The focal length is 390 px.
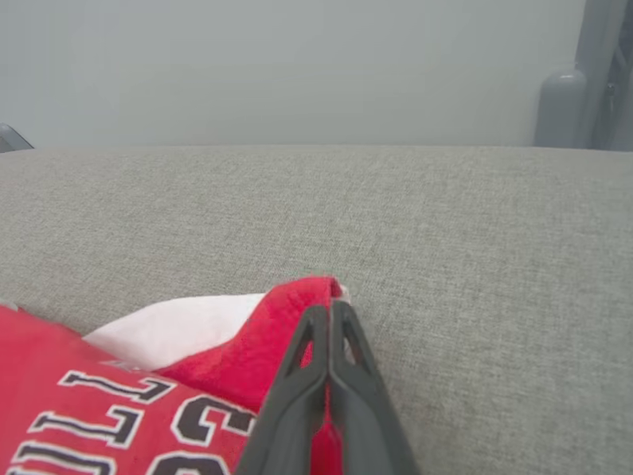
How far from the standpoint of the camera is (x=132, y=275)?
0.627 feet

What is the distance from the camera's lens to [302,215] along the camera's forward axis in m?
0.186

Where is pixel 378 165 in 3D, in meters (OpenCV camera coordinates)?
(0.031, -0.035, 0.200)

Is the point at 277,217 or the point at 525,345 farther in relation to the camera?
the point at 277,217

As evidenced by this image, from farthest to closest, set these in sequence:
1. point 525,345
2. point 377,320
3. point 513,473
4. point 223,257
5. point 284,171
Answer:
point 284,171
point 223,257
point 377,320
point 525,345
point 513,473

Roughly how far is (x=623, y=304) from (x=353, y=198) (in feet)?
0.361

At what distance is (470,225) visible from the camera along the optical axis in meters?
0.151

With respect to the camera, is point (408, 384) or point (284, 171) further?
point (284, 171)

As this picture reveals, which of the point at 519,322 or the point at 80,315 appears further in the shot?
the point at 80,315

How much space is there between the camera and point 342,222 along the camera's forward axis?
0.174 m

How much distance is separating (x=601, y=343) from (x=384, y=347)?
0.061m

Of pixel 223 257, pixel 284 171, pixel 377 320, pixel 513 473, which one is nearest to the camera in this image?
pixel 513 473

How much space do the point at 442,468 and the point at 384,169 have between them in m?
0.135

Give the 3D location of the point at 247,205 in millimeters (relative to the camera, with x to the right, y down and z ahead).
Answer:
(-35, -16, 205)

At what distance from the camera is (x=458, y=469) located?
0.310 ft

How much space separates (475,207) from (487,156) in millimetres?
36

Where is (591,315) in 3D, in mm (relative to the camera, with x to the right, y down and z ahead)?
(80, 23, 111)

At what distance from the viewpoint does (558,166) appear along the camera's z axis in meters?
0.163

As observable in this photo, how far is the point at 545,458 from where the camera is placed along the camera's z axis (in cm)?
9.0

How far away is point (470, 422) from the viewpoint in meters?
0.101

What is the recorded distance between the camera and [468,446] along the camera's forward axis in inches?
3.84

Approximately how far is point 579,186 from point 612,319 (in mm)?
61

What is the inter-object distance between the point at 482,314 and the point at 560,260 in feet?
0.107
